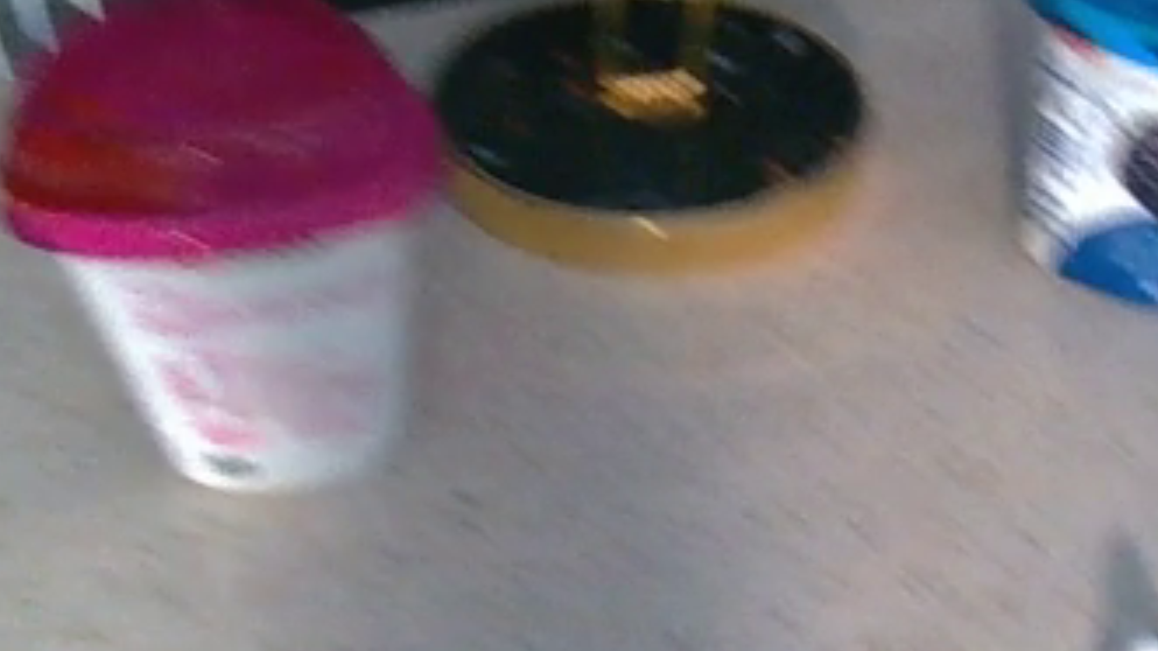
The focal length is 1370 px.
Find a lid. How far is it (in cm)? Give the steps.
Pixel: (225, 117)
Edges: (1, 164), (401, 75)
Apparent size = √((401 − 1)² + (164 − 75)²) = 410 px
Actual size ≈ 8.9 cm
Distance = focal length × actual size / apparent size = 1370 × 8.9 / 410 = 29.7 cm
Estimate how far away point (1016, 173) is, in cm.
49.5
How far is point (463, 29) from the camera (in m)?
0.542
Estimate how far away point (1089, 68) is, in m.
0.391
